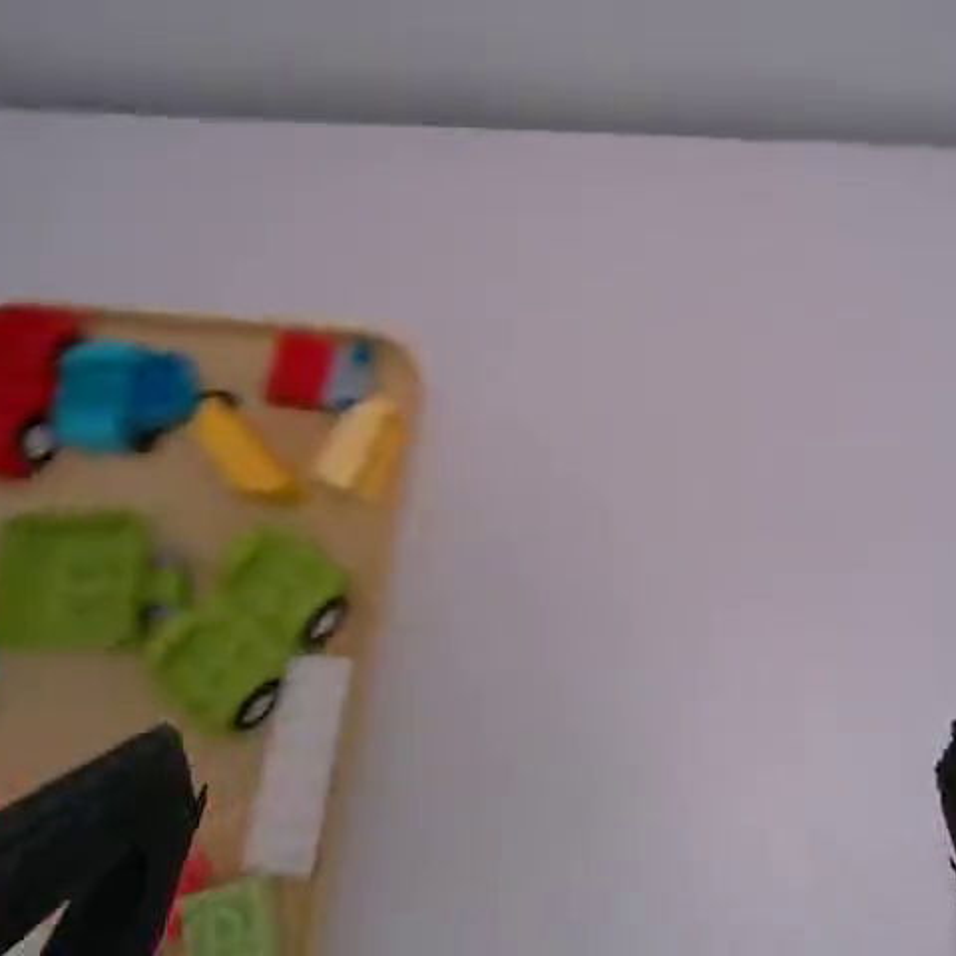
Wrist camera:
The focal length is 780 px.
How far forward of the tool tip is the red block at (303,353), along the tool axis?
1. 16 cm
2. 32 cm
2
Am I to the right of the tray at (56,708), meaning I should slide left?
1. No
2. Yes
2
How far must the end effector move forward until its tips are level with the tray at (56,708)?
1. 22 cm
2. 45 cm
1
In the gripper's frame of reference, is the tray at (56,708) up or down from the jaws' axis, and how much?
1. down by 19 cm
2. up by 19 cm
1
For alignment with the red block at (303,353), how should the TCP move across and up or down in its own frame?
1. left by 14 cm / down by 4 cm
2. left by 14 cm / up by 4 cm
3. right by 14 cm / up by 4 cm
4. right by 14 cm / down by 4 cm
1
